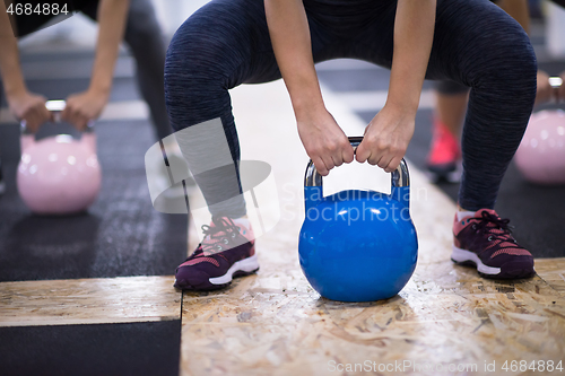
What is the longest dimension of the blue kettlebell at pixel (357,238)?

Best guess, 0.27 m.

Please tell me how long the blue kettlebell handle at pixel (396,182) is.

It's about 0.18 m long.

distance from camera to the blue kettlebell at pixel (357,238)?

Close to 1.34 m.

